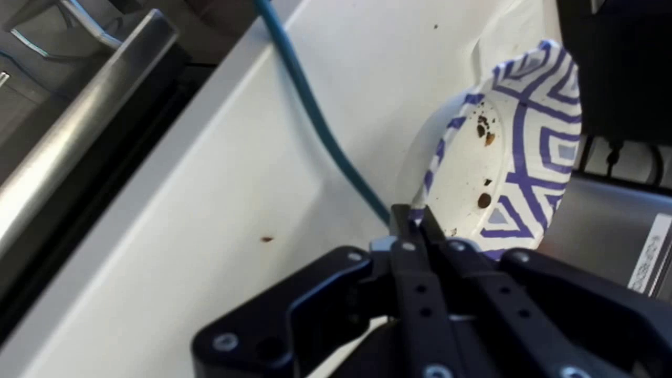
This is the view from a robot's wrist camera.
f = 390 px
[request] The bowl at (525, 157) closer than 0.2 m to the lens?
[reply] No.
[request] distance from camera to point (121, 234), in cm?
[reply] 19.4 cm.
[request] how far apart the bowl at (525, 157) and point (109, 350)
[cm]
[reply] 25.9 cm.
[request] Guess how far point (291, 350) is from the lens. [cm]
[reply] 8.7 cm.
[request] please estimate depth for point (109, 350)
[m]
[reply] 0.199 m.
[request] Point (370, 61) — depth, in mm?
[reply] 270 mm.
